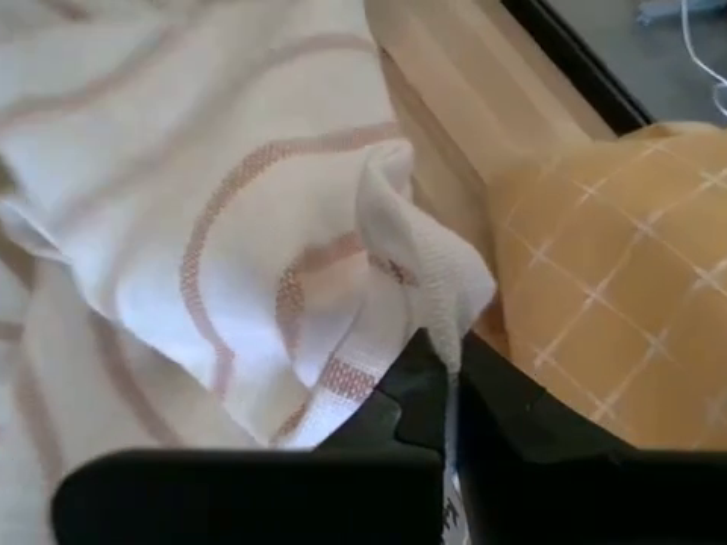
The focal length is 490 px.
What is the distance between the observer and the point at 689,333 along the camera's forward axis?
17.2cm

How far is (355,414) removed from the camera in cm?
6.7

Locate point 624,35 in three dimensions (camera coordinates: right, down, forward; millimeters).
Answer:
(1077, -977, 1936)

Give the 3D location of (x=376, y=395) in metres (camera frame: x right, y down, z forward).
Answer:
(0.002, 0.018, 0.072)

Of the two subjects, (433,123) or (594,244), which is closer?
(594,244)

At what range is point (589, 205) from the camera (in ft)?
0.69

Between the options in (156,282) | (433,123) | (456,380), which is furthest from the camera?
(433,123)

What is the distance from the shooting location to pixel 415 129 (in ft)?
1.05

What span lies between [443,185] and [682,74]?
7.113 ft

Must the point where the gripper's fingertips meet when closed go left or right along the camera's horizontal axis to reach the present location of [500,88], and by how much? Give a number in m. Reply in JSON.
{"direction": "right", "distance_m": 0.085}

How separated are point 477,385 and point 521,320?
0.504 ft

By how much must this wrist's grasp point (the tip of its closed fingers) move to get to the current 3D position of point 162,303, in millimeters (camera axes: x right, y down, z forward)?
(-86, -8, 62)

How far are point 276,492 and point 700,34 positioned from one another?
9.220 ft

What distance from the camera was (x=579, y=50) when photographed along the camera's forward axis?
38.5cm

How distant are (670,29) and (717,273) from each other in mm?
2491

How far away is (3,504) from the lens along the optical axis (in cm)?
17.1

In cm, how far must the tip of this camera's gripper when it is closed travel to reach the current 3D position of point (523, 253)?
13.7

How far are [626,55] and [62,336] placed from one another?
7.254ft

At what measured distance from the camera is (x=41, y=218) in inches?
7.34

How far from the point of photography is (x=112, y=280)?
0.580ft

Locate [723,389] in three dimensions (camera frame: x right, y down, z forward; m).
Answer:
(0.125, 0.041, 0.161)

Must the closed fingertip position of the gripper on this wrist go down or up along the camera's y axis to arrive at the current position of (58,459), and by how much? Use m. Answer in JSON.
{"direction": "down", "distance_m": 0.047}

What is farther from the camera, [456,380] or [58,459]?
[58,459]

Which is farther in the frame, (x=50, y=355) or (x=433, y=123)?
(x=433, y=123)

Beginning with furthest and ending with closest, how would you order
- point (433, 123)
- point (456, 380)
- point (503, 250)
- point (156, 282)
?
1. point (433, 123)
2. point (503, 250)
3. point (156, 282)
4. point (456, 380)

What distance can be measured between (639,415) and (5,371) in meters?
0.24

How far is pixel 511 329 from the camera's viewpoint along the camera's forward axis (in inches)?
8.94
